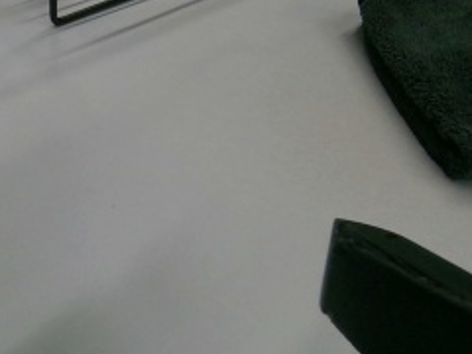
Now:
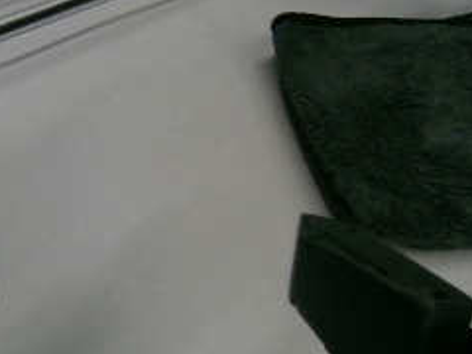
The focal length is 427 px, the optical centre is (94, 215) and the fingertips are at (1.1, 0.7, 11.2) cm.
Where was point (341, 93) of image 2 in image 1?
[436, 52]
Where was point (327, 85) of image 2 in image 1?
[421, 47]
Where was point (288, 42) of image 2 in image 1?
[379, 11]
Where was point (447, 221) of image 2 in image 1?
out of view
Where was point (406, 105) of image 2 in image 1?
out of view
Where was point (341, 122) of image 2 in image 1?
[440, 76]
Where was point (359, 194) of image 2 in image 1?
[468, 133]
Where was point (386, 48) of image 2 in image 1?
out of view
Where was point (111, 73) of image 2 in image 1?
[216, 40]
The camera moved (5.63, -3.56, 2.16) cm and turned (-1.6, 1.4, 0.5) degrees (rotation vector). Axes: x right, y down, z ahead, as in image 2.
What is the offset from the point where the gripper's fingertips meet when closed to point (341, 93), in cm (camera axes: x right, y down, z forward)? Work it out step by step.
In image 1: (436, 52)
Lens distortion: small
Corrected for the turn = (436, 52) rotated by (1.6, -1.4, -0.5) degrees = (421, 39)
Shift in x = 421 − 341 = 80 px
Pixels from centre = 421 − 94 = 327 px
Depth = (focal length × move right − pixels from centre × move ahead) / shift = (427 × 5.63 − 327 × 2.16) / 80 = (2404.01 − 706.32) / 80 = 1697.69 / 80 = 21.2 cm
Right of the camera = (x − centre x) × depth / focal length = (341 − 94) × 21.2 / 427 = 12.3 cm
Down from the camera = (y − centre y) × depth / focal length = (93 − 215) × 21.2 / 427 = -6.1 cm
Offset = (right, down, depth) − fingertips = (12.3, -6.1, 21.2) − (1.1, 0.7, 11.2) = (11.2, -6.8, 10.0) cm
Between the fingers? no
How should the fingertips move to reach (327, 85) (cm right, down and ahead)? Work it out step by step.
In image 1: (421, 47)
Lens distortion: small
Corrected for the turn = (421, 47) rotated by (1.6, -1.4, -0.5) degrees = (407, 33)
Shift in x = 407 − 327 = 80 px
Pixels from centre = 407 − 94 = 313 px
Depth = (focal length × move right − pixels from centre × move ahead) / shift = (427 × 5.63 − 313 × 2.16) / 80 = (2404.01 − 676.08) / 80 = 1727.93 / 80 = 21.6 cm
Right of the camera = (x − centre x) × depth / focal length = (327 − 94) × 21.6 / 427 = 11.8 cm
Down from the camera = (y − centre y) × depth / focal length = (85 − 215) × 21.6 / 427 = -6.6 cm
Offset = (right, down, depth) − fingertips = (11.8, -6.6, 21.6) − (1.1, 0.7, 11.2) = (10.7, -7.3, 10.4) cm
Between the fingers? no
